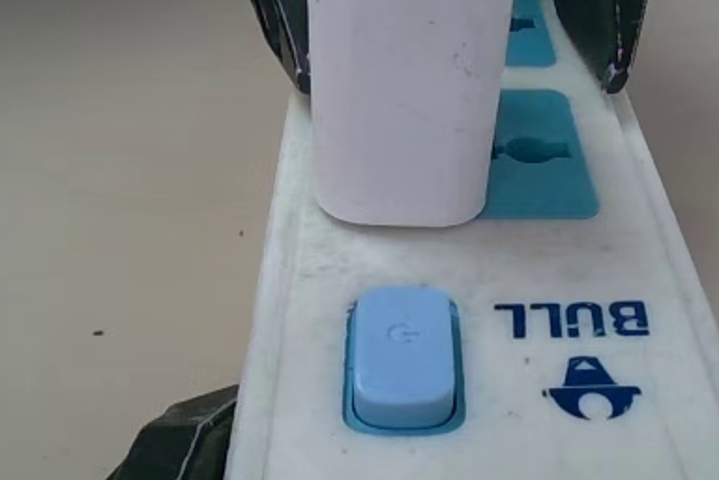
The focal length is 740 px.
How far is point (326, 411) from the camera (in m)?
0.076
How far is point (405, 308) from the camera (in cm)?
8.3
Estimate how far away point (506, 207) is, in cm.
9.9
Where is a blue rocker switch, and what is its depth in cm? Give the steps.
Pixel: (401, 359)
Edges: (347, 360), (459, 360)
Size in pixels = 459 - 347 = 112 px
Actual size ~ 1.2 cm
Depth = focal length * actual size / size in pixels = 740 * 1.2 / 112 = 7.9 cm
